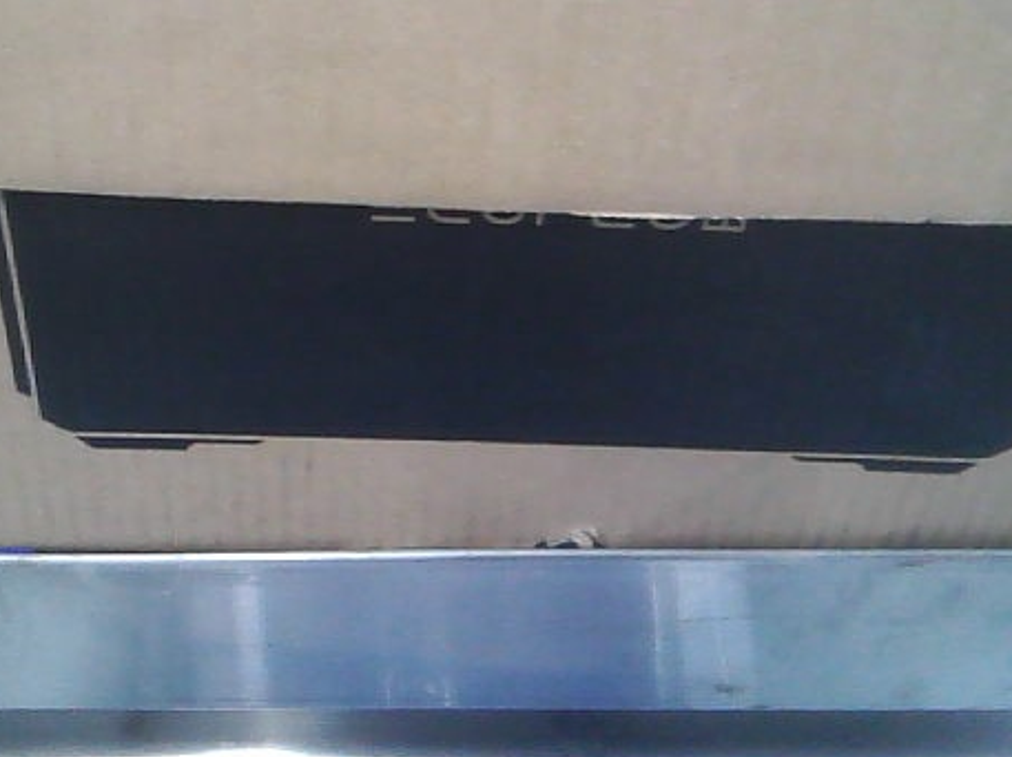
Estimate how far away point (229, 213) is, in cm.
24.1
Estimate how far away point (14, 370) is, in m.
0.26
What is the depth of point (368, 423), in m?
0.27
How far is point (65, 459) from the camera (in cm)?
27.8
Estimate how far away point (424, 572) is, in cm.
29.4
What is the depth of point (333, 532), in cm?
29.2
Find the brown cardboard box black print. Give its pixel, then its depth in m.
(129, 204), 0.240 m
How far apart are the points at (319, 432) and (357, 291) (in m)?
0.04
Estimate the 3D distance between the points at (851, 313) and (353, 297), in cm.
11.7
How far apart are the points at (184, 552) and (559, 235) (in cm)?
13.6
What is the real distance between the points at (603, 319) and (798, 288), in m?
0.04
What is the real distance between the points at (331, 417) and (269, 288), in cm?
4.0
